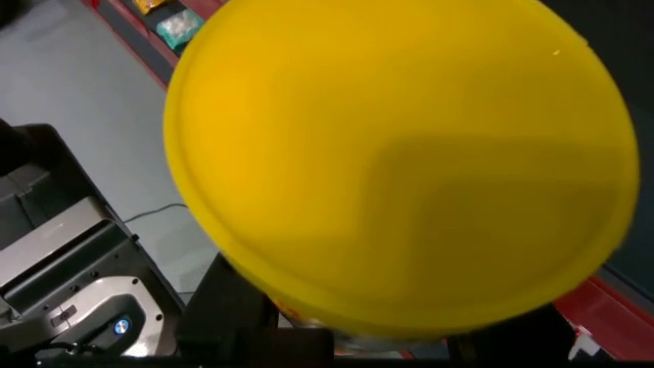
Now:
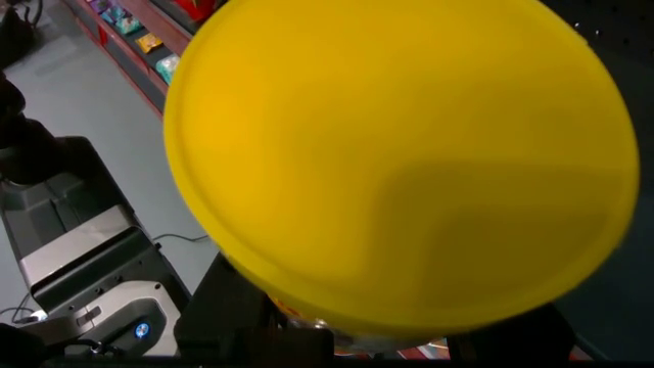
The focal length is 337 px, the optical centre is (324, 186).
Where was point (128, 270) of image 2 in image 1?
[103, 265]
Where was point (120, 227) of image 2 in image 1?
[92, 220]
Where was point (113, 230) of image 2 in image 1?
[85, 224]
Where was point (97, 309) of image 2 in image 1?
[72, 308]
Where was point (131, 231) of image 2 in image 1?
[104, 224]
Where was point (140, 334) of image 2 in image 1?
[120, 331]
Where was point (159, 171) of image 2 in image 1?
[132, 162]
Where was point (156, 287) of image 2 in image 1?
[134, 282]
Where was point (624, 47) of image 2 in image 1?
[606, 25]
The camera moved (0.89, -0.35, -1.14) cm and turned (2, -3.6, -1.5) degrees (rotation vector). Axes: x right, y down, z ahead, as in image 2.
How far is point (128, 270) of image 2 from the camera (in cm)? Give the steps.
Match in image 1: (103, 265)
Lens distortion: small
Corrected for the turn = (103, 265) rotated by (-2, 3.6, 1.5) degrees = (128, 269)
Parallax in y = 269 − 270 = -1 px, too small to triangulate
Depth ≈ 45.6 cm
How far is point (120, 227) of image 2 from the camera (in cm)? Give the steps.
Match in image 1: (92, 220)
Lens distortion: small
Corrected for the turn = (92, 220) rotated by (-2, 3.6, 1.5) degrees = (120, 225)
Parallax in y = 225 − 227 = -2 px, too small to triangulate
Depth ≈ 47.4 cm
